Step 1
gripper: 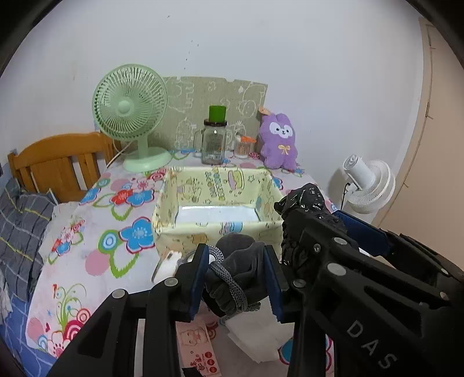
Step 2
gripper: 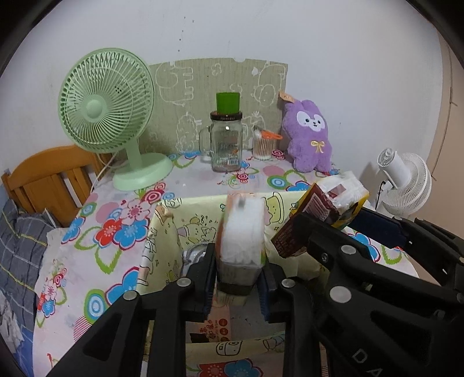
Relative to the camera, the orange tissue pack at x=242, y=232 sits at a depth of 3 inches.
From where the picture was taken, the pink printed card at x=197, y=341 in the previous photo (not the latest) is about 7 inches away.
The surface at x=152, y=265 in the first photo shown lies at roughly 10 inches from the camera.
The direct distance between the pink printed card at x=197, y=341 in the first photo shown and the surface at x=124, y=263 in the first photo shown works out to 7 inches.
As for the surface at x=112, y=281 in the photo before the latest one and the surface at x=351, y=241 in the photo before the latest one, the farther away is the surface at x=112, y=281 in the photo before the latest one.
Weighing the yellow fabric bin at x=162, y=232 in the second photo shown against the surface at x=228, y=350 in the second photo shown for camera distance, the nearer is the surface at x=228, y=350 in the second photo shown.
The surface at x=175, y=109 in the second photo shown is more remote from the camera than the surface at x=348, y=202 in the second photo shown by 14 inches.
